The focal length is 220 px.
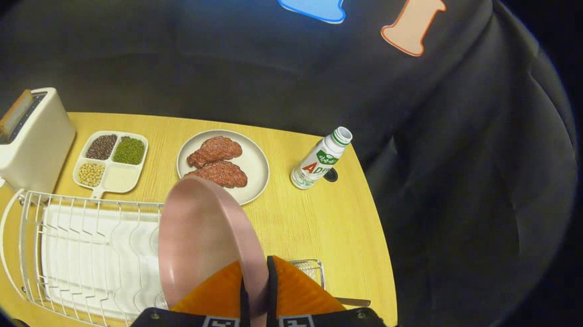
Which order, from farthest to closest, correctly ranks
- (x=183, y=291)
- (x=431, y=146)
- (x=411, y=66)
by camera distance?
(x=431, y=146) → (x=411, y=66) → (x=183, y=291)

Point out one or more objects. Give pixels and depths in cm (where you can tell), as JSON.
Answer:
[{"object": "dish rack", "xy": [81, 252]}, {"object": "pink plate", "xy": [201, 246], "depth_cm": 20.0}, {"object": "desk", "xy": [327, 225], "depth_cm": 49.3}]

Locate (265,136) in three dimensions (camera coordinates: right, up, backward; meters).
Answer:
(-0.071, 0.086, -0.607)

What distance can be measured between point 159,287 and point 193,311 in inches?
11.83

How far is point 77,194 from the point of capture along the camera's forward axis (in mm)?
275

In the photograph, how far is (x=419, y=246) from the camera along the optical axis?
0.704 m

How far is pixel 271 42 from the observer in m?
0.416

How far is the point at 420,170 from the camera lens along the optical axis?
0.754 metres

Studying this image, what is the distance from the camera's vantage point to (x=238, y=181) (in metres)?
0.453

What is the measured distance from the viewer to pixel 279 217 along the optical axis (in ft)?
1.502

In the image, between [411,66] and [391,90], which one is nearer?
[411,66]

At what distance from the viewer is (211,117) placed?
1.870 ft

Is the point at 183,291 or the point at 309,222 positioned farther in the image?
the point at 309,222

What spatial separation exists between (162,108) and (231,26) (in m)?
0.307

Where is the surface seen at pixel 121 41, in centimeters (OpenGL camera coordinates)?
(-35.2, 32.1, -29.1)

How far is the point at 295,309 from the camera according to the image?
2.95 inches

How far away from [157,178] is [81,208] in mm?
185

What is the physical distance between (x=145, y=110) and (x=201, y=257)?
0.503 metres
